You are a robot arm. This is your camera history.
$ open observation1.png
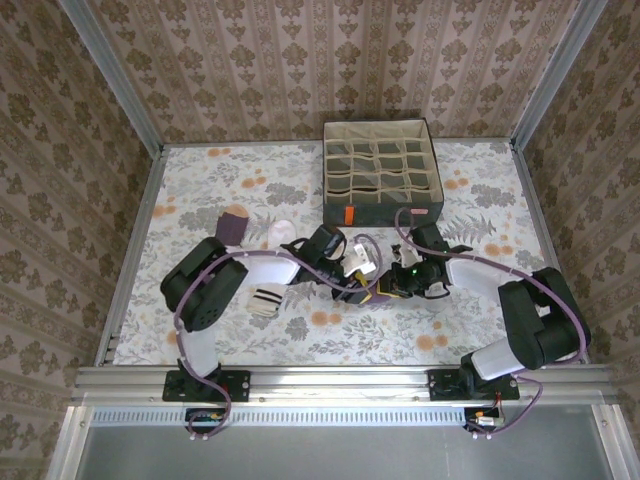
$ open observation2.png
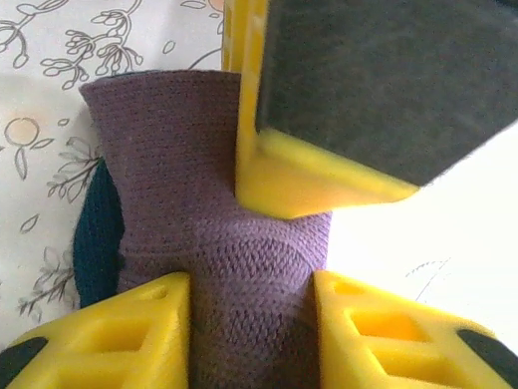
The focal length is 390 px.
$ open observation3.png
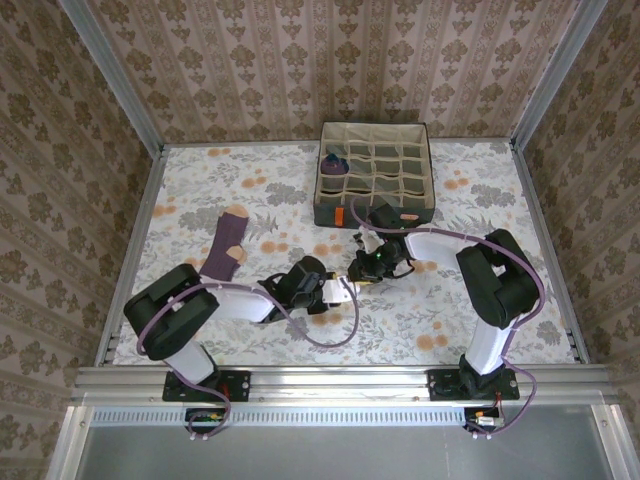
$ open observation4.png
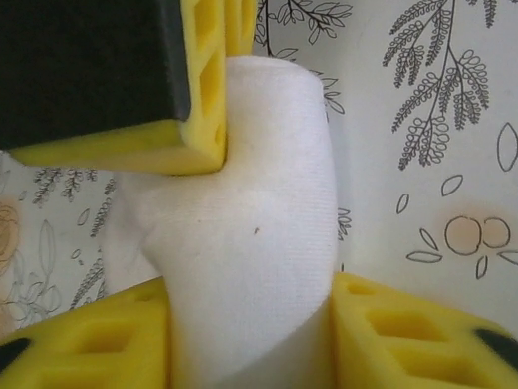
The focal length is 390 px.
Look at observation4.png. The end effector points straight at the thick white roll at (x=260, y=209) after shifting 0.2 cm right and 2.6 cm up.
